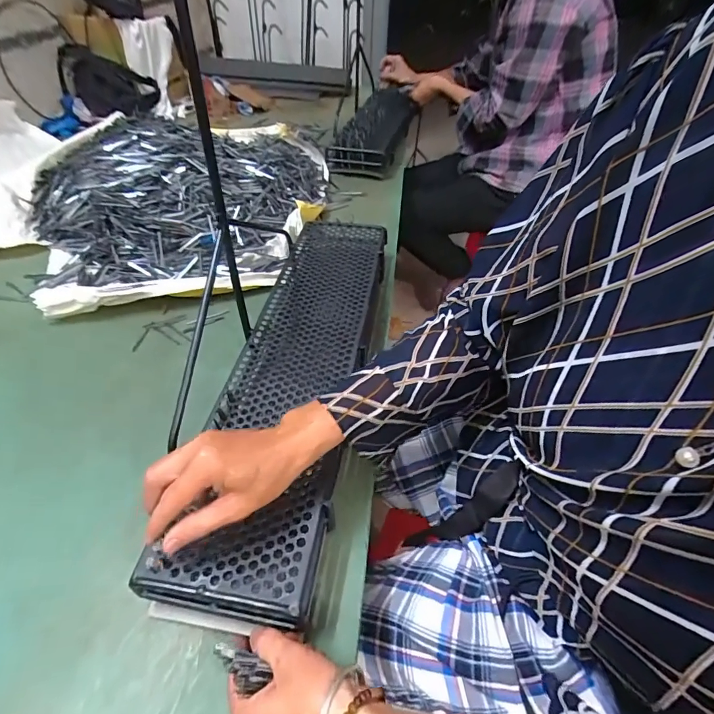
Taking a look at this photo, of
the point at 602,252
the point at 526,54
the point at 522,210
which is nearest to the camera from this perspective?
the point at 602,252

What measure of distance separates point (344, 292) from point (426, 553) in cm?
36.3

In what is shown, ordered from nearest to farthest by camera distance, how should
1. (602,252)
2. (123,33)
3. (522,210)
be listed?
1. (602,252)
2. (522,210)
3. (123,33)

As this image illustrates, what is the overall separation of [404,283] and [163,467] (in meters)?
1.421

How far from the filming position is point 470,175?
115.5 centimetres

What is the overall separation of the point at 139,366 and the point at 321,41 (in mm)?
2194

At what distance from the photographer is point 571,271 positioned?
0.277 meters

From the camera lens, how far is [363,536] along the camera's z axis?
1.400 feet

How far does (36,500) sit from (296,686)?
14.31 inches

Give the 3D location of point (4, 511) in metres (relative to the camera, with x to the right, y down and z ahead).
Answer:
(-0.379, 0.166, 0.445)

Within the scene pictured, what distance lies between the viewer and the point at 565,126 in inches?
40.65

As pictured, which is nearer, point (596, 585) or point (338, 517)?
point (596, 585)

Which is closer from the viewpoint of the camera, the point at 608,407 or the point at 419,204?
the point at 608,407

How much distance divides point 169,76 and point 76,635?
5.252ft

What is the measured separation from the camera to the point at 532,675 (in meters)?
0.386

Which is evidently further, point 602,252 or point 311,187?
point 311,187

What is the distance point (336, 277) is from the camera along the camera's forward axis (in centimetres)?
64.4

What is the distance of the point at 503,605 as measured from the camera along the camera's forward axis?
409 millimetres

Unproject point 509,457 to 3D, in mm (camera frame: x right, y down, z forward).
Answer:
(153, 101, 423)

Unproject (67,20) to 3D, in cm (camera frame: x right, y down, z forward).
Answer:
(-89.1, -103.5, 125.5)

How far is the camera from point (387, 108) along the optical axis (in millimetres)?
1199

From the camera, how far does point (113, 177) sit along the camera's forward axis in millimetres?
806

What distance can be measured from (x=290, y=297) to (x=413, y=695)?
48.6 cm
